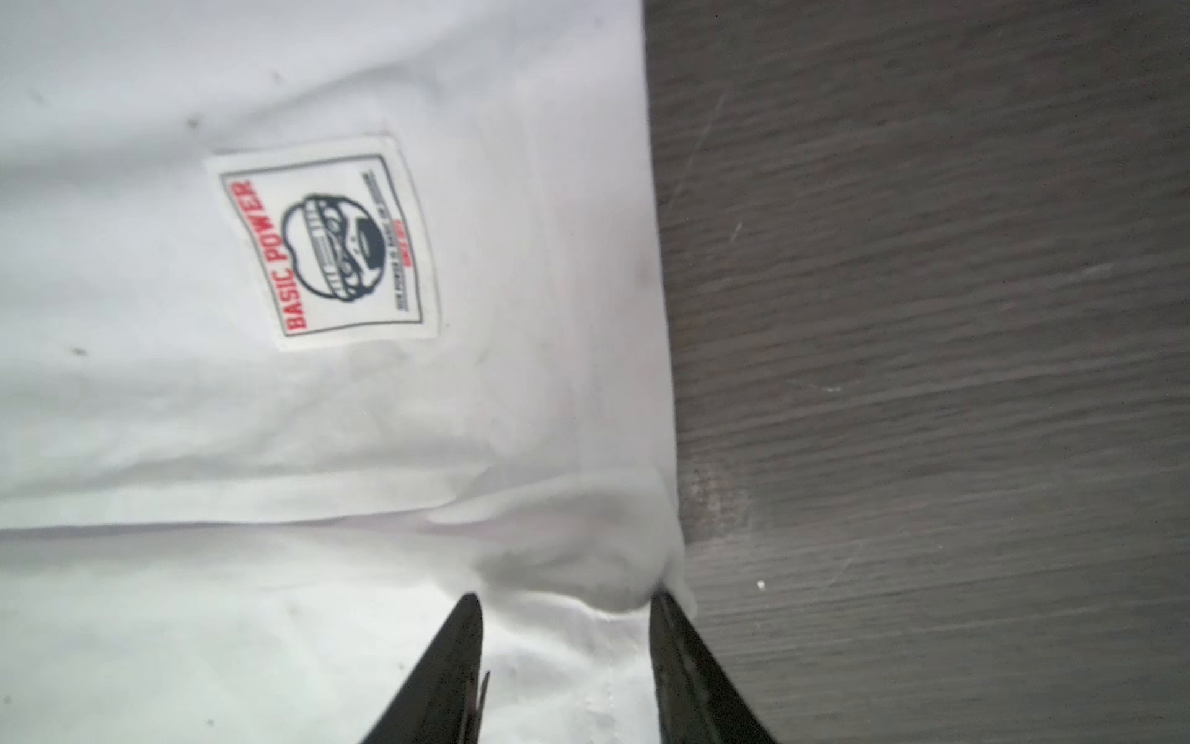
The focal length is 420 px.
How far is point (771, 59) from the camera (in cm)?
8.4
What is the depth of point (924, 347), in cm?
9.6
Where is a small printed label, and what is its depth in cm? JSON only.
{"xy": [324, 205], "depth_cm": 7.8}
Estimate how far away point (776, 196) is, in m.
0.09
